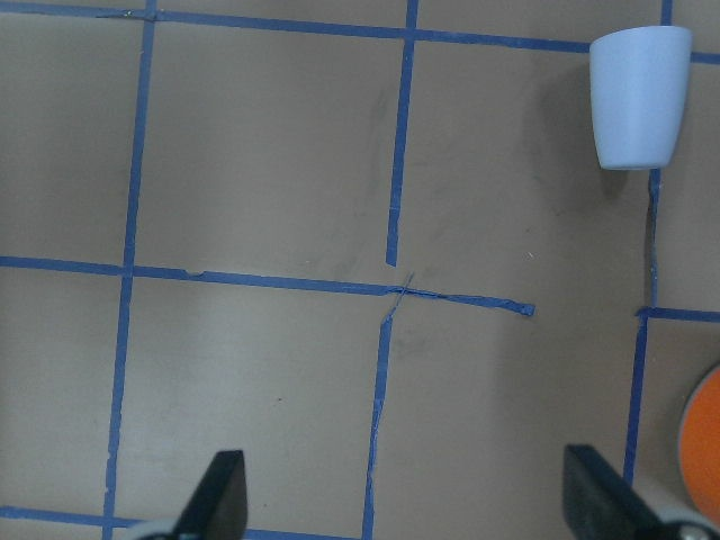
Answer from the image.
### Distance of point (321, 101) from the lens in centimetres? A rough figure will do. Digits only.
48

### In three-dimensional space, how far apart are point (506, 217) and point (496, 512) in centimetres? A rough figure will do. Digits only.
28

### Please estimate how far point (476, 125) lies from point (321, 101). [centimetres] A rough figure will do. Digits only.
15

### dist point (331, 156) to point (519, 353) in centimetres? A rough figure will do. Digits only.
25

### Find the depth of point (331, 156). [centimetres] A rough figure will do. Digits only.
48

